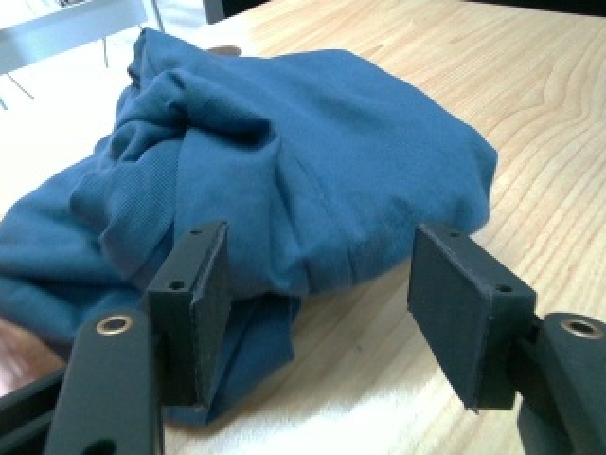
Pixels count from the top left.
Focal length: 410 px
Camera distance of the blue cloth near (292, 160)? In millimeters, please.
It's about 144 millimeters away.
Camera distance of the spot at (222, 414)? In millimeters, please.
It's about 152 millimeters away.
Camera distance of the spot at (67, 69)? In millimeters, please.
It's about 2076 millimeters away.
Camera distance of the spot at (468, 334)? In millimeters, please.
It's about 77 millimeters away.
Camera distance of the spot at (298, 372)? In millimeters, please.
It's about 165 millimeters away.
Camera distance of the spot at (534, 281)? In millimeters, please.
It's about 188 millimeters away.
